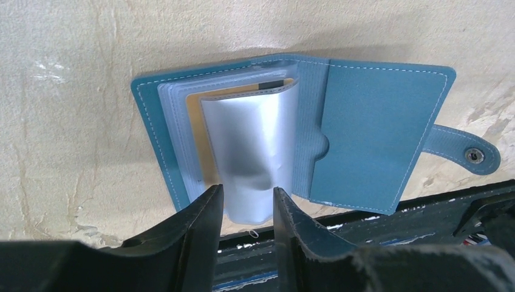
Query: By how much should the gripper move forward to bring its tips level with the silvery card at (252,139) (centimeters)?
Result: Roughly 1.3 cm ahead of the tips.
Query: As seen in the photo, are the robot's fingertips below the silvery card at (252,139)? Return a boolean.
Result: True.
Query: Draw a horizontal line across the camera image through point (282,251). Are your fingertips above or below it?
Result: The fingertips appear above point (282,251) in the camera image.
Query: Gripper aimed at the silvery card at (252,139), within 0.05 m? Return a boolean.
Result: True
